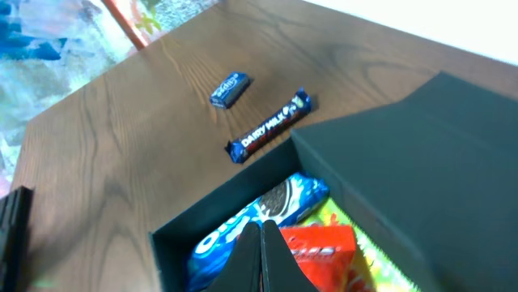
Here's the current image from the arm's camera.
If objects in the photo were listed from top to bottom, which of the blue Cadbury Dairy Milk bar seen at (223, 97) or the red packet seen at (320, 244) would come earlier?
the blue Cadbury Dairy Milk bar

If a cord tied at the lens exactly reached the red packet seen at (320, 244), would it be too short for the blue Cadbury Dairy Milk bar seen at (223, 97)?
yes

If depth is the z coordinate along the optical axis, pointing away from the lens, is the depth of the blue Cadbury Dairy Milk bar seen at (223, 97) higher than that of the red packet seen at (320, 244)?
yes

